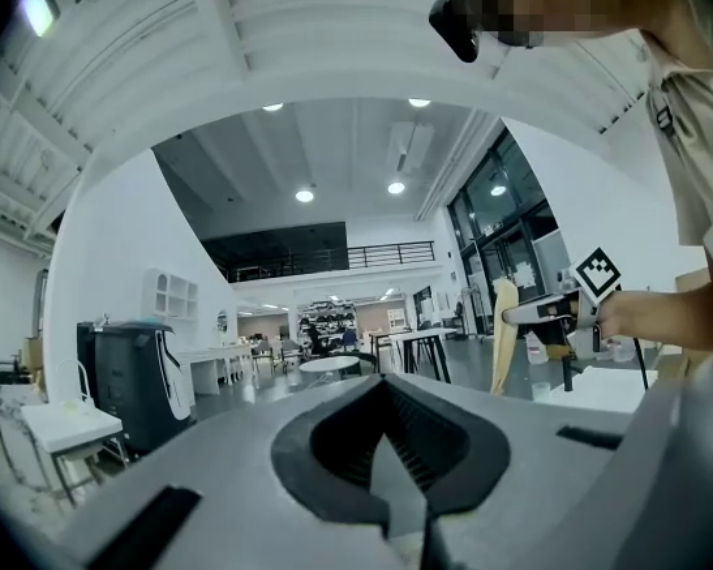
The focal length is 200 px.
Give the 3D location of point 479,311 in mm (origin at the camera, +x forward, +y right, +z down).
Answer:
(5227, 3676, 819)

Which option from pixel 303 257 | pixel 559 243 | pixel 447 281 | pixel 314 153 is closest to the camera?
pixel 559 243

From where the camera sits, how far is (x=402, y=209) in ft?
24.267

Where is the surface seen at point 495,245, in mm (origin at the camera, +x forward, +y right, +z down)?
(4165, 3496, -985)

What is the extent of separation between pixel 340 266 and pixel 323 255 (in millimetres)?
845

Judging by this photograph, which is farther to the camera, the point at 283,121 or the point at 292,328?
the point at 292,328

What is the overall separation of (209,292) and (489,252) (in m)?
6.805

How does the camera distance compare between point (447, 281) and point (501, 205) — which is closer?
point (501, 205)

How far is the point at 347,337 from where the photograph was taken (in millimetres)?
6359

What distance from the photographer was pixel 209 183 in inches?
224.45

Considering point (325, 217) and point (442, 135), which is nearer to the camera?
point (442, 135)

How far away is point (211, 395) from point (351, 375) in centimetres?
262.7

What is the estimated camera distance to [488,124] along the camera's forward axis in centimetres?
301.4

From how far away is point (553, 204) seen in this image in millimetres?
2151

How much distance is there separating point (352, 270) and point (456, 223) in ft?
13.015

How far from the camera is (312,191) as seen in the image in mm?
7069

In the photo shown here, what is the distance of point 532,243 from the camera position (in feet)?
10.070

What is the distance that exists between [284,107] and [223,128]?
1832 millimetres

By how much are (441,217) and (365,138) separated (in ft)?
11.853

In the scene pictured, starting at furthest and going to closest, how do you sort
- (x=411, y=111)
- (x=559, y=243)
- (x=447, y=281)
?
(x=447, y=281)
(x=411, y=111)
(x=559, y=243)

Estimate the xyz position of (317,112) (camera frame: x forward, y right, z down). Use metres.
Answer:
(4.117, -1.140, -4.465)

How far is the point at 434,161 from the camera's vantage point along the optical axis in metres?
5.272

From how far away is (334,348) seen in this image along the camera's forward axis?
632.3 centimetres
